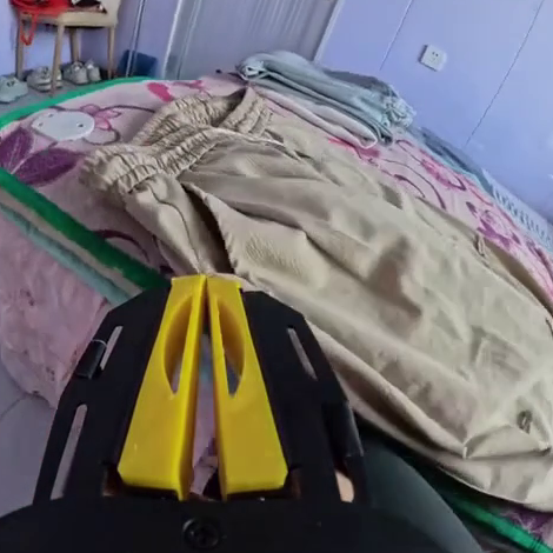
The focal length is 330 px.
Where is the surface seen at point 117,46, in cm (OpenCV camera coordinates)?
(-106.2, -167.1, 184.2)

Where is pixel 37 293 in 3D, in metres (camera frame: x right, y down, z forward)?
(-0.296, 0.021, 0.340)

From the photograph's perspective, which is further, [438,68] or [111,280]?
[438,68]

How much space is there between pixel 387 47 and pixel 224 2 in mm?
1017

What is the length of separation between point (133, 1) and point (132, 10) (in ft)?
0.199

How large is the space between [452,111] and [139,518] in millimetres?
2079

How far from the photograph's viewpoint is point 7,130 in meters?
0.296

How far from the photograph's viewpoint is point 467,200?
3.013 ft

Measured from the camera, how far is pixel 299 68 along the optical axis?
697mm

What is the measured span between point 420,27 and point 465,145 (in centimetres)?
67.8

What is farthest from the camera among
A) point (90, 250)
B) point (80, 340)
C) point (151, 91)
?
point (151, 91)

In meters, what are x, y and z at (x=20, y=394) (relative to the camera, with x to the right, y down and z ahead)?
(-0.610, 0.296, 0.613)

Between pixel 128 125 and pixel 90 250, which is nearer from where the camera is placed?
pixel 90 250

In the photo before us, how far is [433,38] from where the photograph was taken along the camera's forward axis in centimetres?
141.5

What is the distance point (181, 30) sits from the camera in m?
1.785

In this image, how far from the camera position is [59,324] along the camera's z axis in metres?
0.340

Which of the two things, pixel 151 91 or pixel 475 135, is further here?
pixel 475 135

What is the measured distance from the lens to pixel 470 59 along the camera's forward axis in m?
1.405

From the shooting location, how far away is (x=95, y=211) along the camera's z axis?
0.285m

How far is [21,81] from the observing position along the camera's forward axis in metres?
1.606

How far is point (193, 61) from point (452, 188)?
6.052 ft

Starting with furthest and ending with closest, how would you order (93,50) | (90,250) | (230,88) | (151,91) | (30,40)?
(93,50) → (30,40) → (230,88) → (151,91) → (90,250)

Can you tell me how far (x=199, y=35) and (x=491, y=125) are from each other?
6.023 feet
